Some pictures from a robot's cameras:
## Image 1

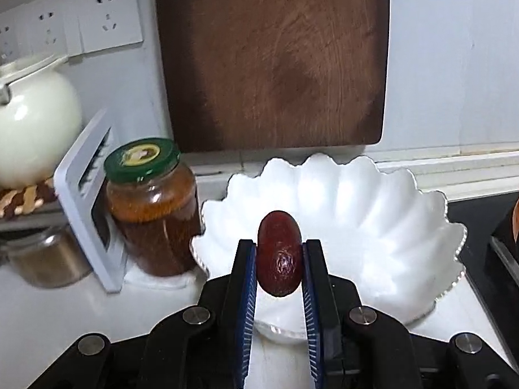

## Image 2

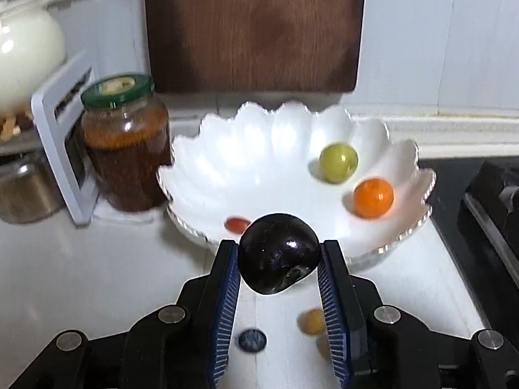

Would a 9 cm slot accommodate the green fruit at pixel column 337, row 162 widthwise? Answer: yes
